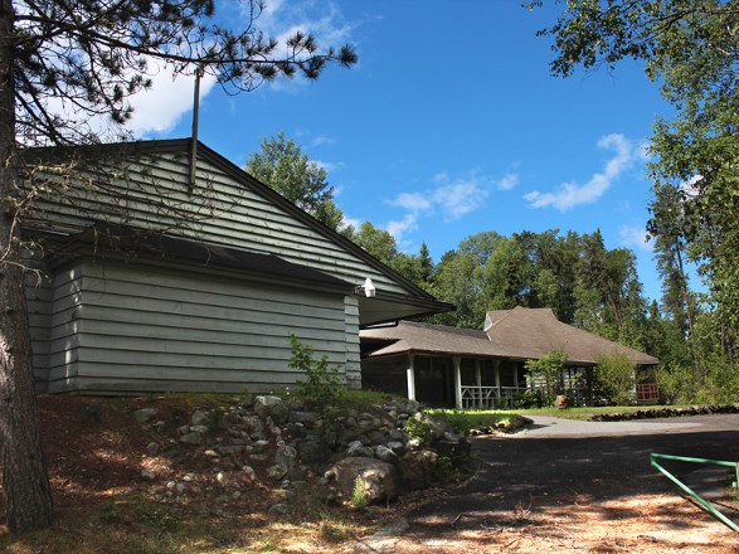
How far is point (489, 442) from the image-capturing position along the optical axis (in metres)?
12.4

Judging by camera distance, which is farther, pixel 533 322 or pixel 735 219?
pixel 533 322

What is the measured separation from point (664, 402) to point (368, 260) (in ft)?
92.4

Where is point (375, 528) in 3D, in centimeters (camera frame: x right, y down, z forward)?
(7, 260, 632)

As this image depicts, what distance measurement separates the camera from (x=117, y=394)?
349 inches

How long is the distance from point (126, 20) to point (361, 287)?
7.39 metres

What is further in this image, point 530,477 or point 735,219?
point 735,219

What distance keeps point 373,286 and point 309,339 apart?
2.43 metres

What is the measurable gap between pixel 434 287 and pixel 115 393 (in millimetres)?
49511

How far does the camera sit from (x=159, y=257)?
9.50 metres

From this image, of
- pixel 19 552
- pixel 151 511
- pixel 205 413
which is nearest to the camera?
pixel 19 552

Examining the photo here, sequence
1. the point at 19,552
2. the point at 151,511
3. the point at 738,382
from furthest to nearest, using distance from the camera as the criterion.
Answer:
the point at 738,382, the point at 151,511, the point at 19,552

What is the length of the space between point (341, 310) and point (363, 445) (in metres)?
4.32

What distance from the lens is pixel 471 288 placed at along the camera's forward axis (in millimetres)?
62811

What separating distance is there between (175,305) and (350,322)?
4019 mm

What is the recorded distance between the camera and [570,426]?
54.6 feet

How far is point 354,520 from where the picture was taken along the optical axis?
260 inches

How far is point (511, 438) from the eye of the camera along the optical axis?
13.1 metres

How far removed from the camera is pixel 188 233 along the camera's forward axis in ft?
37.6

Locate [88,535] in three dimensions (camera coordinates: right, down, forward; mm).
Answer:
(-2470, 2277, 5386)

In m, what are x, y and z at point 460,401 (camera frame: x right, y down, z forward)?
(3.73, 5.11, 25.08)

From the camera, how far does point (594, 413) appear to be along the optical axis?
21.2 meters

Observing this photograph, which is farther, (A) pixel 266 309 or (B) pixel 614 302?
(B) pixel 614 302
